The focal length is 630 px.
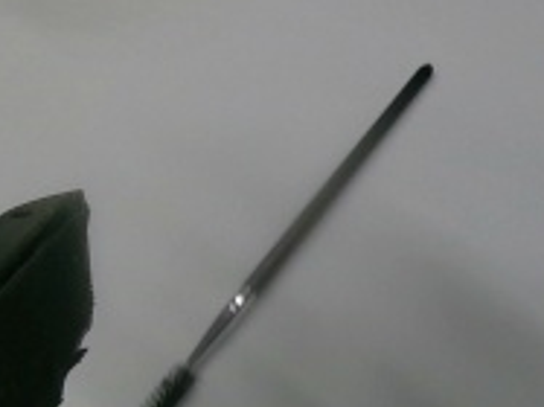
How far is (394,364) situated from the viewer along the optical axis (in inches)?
7.30

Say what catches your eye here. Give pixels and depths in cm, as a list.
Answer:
- brush (277,257): 20.7 cm

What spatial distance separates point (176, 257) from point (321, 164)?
61mm

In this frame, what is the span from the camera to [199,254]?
21.1cm

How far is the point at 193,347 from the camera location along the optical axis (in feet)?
0.636

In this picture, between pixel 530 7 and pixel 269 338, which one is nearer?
pixel 269 338

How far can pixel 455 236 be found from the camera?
0.677 ft

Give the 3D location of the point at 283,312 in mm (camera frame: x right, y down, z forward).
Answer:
(4, 34, 197)

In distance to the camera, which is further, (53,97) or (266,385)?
(53,97)

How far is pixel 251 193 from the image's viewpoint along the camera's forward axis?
8.75 inches

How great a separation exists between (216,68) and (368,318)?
12.2cm

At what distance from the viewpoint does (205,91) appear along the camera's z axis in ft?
0.821

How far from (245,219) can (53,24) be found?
13.9cm

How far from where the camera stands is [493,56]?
24.7 centimetres

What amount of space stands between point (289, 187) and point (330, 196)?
0.015 metres

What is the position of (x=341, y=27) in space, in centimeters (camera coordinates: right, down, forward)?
(2.9, -7.3, 26.3)

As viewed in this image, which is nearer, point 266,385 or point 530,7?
point 266,385

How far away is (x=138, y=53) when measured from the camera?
0.266 metres
